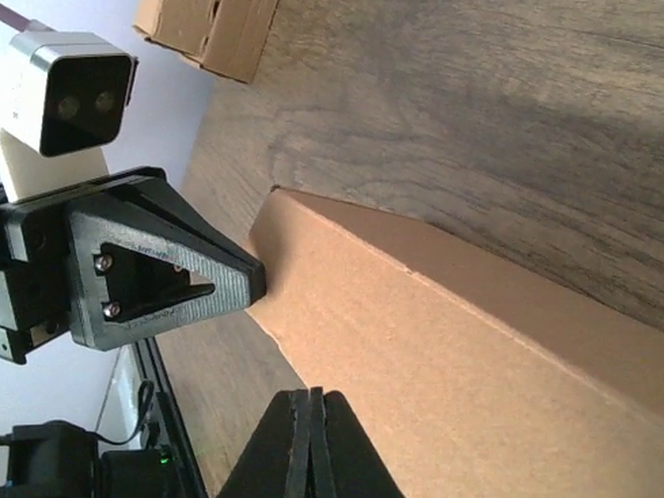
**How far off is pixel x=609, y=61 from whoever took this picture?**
21.1cm

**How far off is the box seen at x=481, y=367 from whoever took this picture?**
12.3cm

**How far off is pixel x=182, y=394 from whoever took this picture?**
53.3cm

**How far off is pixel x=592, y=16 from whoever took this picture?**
22.0cm

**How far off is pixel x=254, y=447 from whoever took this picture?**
7.1cm

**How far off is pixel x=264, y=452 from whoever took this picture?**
7.0cm

